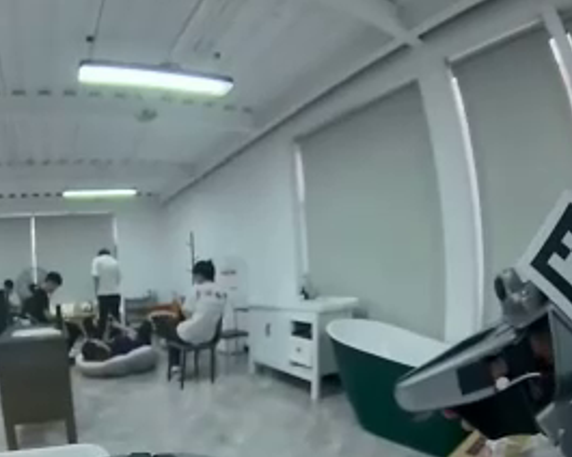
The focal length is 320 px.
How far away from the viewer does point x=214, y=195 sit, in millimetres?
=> Maybe 4853 millimetres.
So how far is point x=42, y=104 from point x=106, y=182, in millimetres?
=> approx 2227 millimetres
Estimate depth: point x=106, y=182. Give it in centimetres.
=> The depth is 449.4 centimetres.
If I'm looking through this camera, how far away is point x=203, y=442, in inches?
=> About 69.8 inches.
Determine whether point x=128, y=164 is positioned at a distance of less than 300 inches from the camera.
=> Yes
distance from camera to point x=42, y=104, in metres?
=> Its depth is about 2.387 metres.
